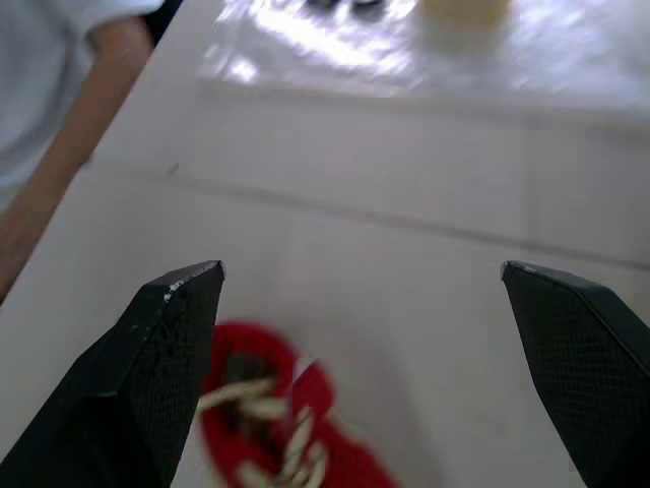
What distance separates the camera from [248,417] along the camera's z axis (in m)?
0.17

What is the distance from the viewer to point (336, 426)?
170mm

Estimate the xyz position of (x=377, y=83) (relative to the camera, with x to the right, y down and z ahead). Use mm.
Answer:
(37, -123, 310)

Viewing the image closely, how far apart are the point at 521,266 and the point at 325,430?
0.11 metres

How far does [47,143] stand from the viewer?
1.438 ft

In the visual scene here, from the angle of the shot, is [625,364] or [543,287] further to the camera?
[543,287]

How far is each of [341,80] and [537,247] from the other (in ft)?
0.62

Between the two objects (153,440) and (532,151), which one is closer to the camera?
(153,440)

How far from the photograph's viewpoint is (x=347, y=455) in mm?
161

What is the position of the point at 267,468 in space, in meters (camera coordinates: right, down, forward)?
(-0.025, 0.090, 0.158)

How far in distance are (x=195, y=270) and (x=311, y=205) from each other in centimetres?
18.8

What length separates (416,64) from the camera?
0.32m

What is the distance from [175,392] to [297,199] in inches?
8.33

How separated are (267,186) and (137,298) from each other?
0.21m

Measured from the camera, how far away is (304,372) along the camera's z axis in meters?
0.18

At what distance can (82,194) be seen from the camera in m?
0.28

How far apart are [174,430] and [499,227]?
9.16 inches

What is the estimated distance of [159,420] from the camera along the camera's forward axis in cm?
6.4

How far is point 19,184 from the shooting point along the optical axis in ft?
1.40

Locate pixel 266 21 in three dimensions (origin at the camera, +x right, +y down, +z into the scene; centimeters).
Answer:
(-5.4, -19.0, 34.3)

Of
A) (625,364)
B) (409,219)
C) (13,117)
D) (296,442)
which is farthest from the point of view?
(13,117)

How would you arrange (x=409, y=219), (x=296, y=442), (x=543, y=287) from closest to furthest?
1. (x=543, y=287)
2. (x=296, y=442)
3. (x=409, y=219)

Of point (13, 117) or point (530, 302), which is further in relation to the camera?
point (13, 117)
